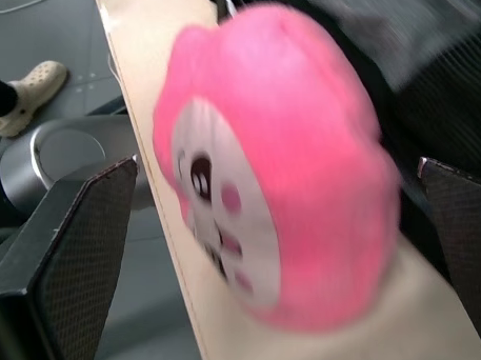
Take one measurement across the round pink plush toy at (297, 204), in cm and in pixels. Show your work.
Physical size ≈ 9.0 cm
Edges: (217, 28), (350, 319)
Size in pixels = √((350 - 217)² + (319 - 28)²) = 320 px
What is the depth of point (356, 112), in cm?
10.3
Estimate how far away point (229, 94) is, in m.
0.106
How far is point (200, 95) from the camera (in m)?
0.115
